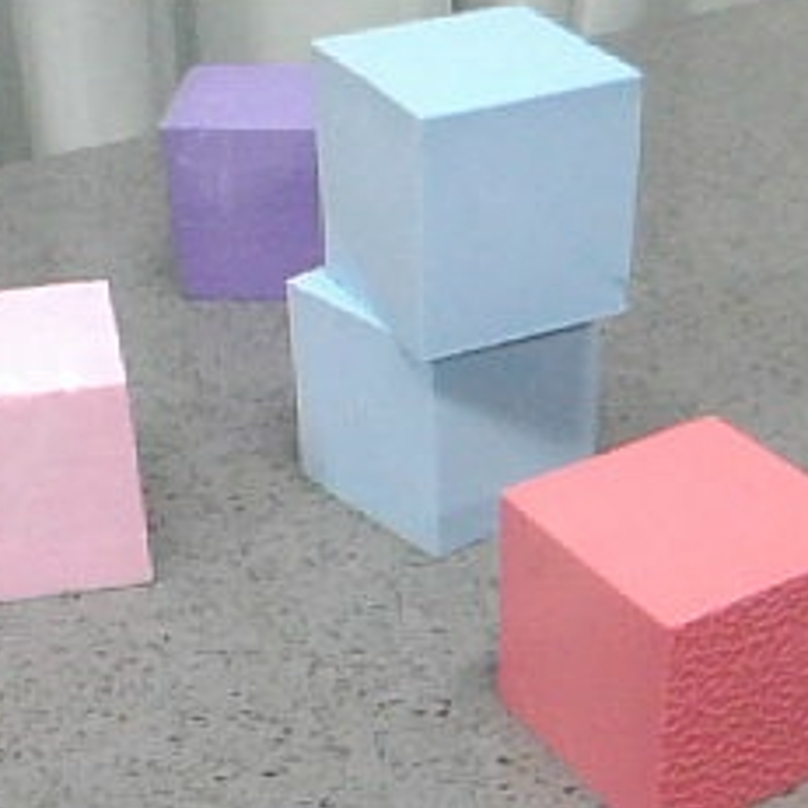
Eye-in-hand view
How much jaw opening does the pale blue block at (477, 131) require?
About 8 centimeters across.
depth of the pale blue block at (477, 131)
Somewhere near 39 centimeters.
